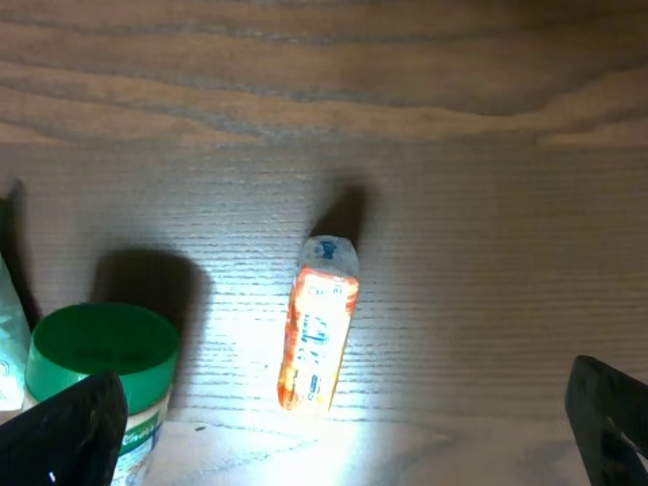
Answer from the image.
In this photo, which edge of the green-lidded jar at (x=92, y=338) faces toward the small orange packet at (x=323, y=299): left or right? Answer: right
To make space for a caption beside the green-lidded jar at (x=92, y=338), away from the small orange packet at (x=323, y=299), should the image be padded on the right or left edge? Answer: left
